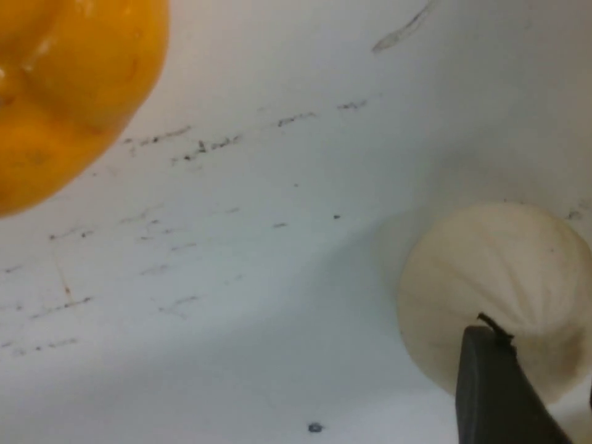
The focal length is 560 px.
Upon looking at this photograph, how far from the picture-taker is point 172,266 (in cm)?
15.6

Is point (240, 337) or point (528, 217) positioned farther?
point (240, 337)

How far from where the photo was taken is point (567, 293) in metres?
0.12

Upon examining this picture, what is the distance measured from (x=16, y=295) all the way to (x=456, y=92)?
131mm

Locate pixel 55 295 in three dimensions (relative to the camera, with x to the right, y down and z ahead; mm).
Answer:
(-65, 20, 157)

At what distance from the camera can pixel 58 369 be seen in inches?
6.36

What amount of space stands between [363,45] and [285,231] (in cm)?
5.3

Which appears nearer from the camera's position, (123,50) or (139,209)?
(123,50)

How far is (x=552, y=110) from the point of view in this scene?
14.7 centimetres

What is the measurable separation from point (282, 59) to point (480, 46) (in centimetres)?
5.2

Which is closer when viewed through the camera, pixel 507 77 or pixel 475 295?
pixel 475 295

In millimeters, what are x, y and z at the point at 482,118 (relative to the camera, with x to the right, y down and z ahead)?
(50, -28, 147)

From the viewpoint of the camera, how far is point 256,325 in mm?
159

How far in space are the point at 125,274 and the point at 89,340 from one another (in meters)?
0.02

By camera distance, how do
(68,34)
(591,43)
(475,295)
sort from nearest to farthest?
(68,34), (475,295), (591,43)

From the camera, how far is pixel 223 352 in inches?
6.31

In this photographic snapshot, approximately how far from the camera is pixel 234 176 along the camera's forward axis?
0.15 m

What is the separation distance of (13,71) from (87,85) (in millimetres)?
11

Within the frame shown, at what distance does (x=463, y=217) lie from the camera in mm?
136

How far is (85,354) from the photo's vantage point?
0.527 ft

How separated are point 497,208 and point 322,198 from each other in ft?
0.15

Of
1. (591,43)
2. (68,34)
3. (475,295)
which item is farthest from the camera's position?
(591,43)

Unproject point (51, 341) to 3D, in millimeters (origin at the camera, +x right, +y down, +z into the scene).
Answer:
(-68, 33, 160)
